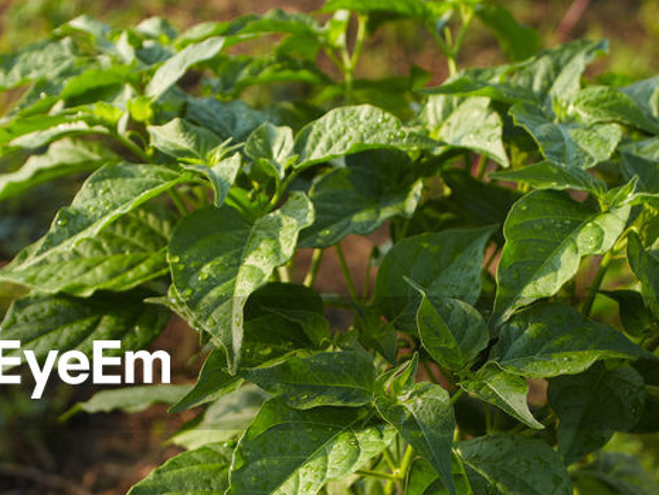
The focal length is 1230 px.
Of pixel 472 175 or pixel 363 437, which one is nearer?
pixel 363 437

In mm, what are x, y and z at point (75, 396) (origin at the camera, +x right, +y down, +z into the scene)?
(-586, 343, 2795)

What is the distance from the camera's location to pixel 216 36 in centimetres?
128

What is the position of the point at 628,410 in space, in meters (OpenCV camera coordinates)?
(0.25, 0.14, 1.07)

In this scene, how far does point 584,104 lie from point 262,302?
36 centimetres

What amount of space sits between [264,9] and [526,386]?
359 cm

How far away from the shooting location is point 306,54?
1.38 metres

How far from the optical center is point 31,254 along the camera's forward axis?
1.06m

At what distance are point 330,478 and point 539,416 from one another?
0.33 meters

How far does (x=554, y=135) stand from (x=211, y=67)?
42 cm

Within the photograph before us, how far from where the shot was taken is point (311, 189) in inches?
45.3

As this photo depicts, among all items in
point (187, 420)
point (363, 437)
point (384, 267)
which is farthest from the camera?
point (187, 420)

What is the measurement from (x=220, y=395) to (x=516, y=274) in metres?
0.26

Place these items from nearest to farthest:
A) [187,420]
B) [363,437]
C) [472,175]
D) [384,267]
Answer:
[363,437] → [384,267] → [472,175] → [187,420]

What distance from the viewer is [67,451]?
265cm

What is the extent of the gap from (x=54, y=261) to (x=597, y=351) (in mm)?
479

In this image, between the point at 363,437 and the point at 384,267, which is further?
the point at 384,267

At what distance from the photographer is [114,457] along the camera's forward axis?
104 inches

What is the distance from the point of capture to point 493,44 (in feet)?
14.5

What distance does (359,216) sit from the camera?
1.12 m

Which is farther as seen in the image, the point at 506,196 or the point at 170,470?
the point at 506,196

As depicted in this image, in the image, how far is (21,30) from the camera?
356 cm

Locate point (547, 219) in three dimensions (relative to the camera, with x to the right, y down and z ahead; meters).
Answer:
(0.18, -0.02, 1.05)
